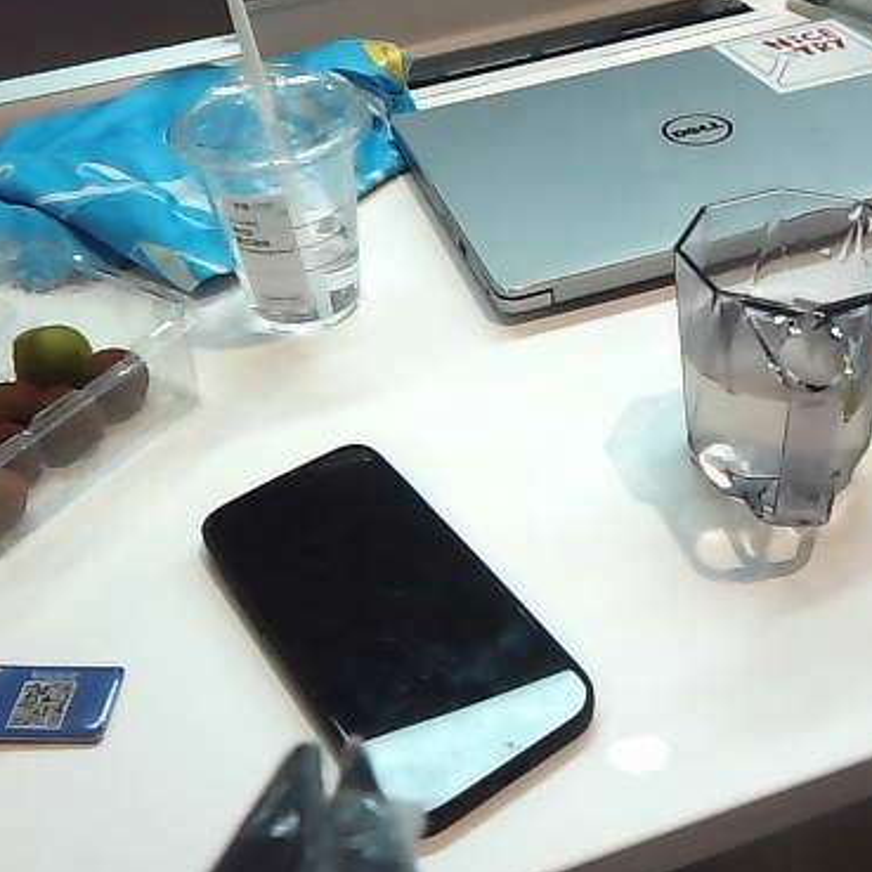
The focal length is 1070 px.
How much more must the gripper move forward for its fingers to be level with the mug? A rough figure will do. Looks like 242 mm.
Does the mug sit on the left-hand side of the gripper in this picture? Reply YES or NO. NO
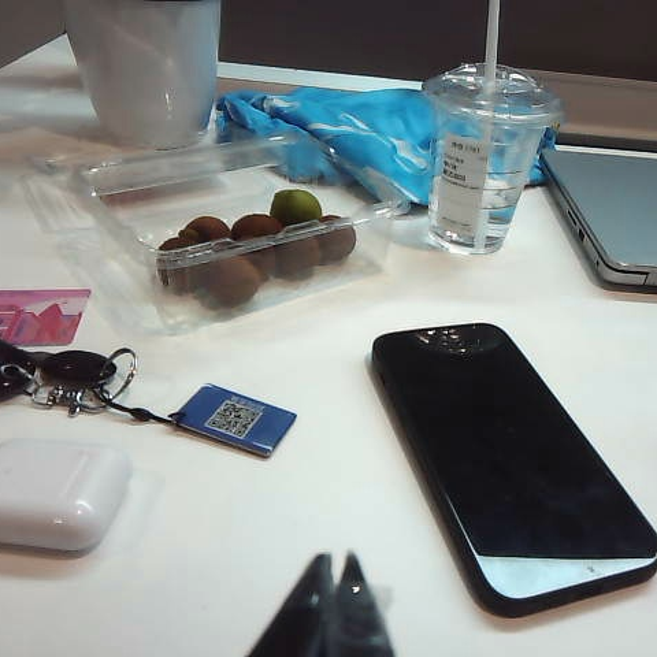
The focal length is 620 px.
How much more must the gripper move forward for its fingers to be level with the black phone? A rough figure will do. Looks like 151 mm.
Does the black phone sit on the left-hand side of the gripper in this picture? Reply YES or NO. NO
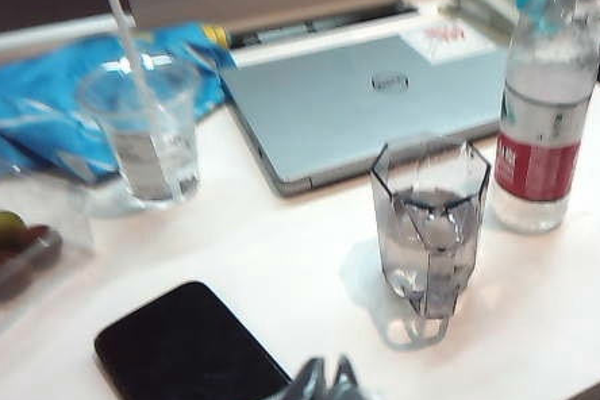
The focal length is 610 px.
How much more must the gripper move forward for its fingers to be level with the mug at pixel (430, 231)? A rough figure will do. Looks like 235 mm.
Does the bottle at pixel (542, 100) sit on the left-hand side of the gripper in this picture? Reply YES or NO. NO
